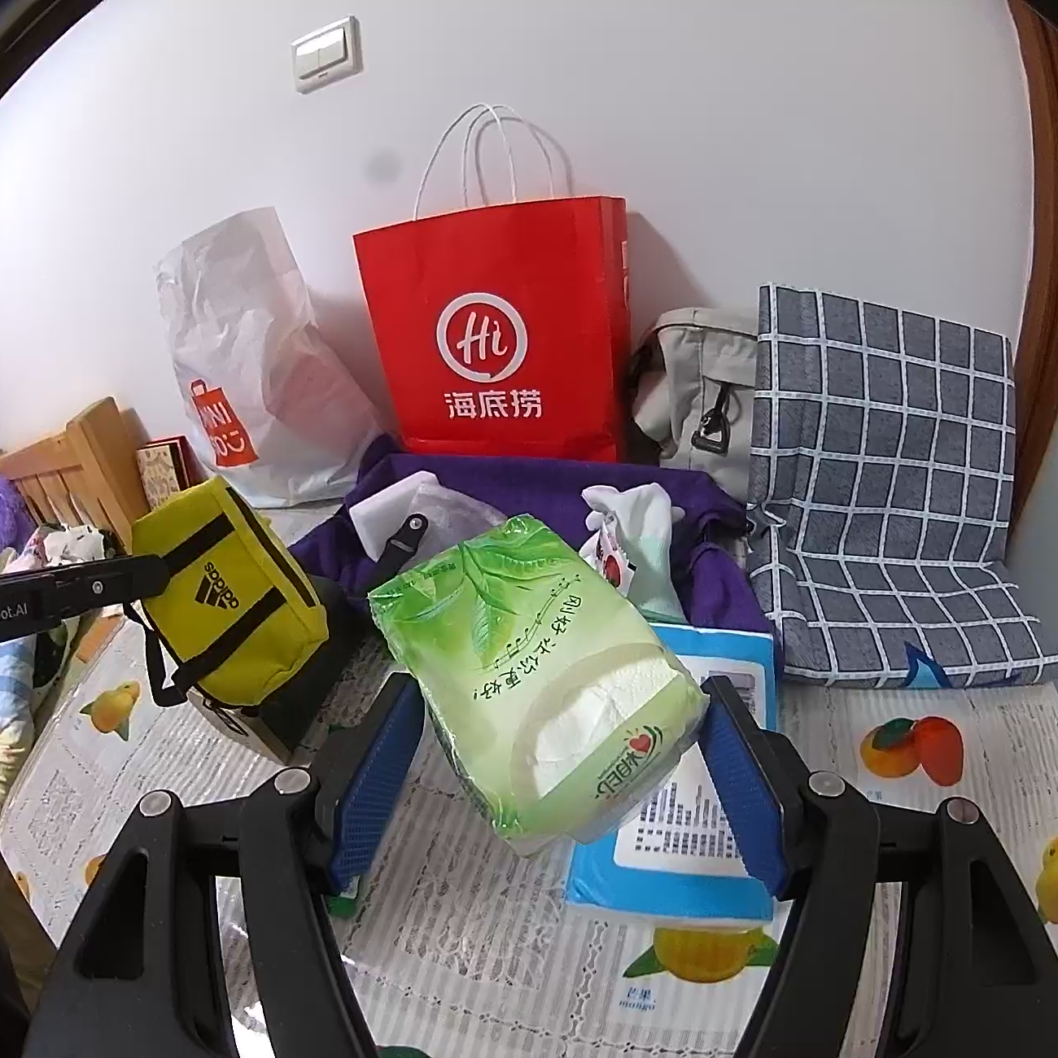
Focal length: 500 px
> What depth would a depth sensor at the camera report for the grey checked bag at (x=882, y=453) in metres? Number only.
0.332
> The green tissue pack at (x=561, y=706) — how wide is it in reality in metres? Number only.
0.053
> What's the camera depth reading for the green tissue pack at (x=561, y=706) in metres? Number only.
0.101
